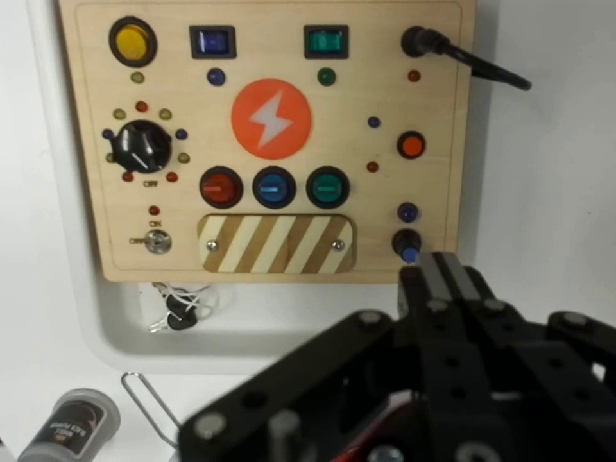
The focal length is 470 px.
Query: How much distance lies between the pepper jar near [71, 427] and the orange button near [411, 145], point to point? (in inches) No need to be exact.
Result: 11 in
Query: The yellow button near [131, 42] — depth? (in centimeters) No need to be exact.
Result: 24 cm
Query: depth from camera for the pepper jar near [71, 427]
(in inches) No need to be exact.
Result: 12 in
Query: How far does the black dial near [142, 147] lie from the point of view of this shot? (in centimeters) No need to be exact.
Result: 25 cm
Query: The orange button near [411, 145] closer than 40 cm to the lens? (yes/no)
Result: yes
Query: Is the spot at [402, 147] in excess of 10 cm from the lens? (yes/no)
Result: yes
